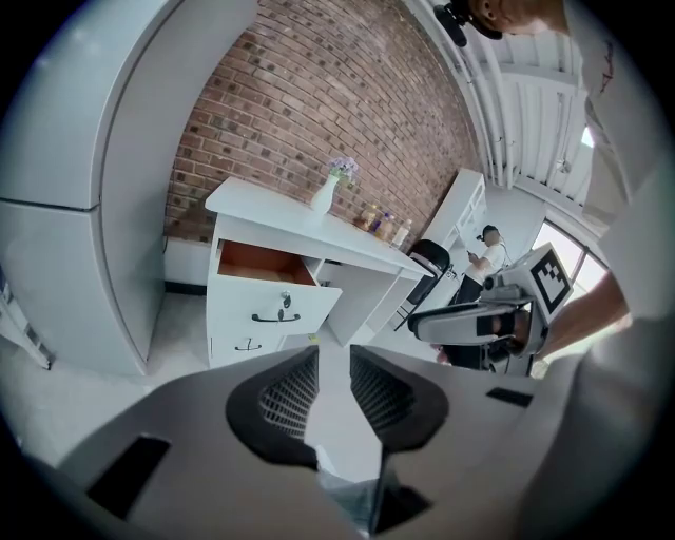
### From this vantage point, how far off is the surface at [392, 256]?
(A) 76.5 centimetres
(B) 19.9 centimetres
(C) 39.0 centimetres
A

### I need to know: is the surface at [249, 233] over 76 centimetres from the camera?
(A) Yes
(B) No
B

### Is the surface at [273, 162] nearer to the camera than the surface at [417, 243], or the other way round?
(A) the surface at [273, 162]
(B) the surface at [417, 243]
A

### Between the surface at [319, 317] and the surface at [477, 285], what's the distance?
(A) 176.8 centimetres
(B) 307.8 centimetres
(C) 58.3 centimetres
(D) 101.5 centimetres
A

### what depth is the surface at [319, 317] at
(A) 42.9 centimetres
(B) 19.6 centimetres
A

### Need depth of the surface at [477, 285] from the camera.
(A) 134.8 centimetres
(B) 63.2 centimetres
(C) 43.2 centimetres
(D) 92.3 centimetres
A

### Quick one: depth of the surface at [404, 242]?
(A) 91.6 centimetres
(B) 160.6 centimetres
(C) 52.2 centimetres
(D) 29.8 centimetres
B

